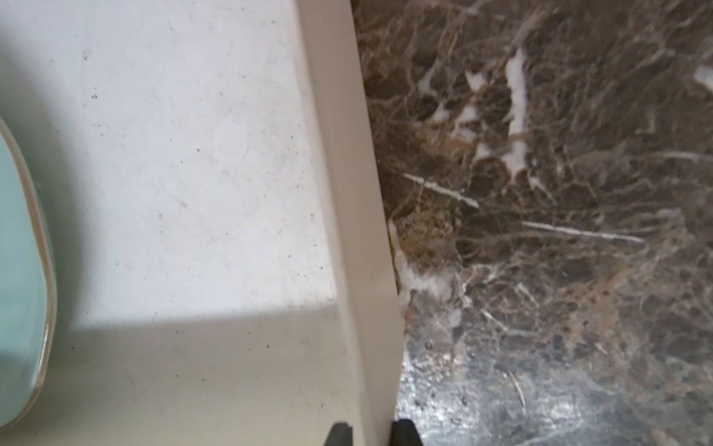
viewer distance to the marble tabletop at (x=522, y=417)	136 mm
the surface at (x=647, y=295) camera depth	118 mm
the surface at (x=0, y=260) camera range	173 mm
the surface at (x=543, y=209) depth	124 mm
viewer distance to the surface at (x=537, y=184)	124 mm
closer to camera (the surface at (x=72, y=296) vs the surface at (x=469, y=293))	the surface at (x=469, y=293)
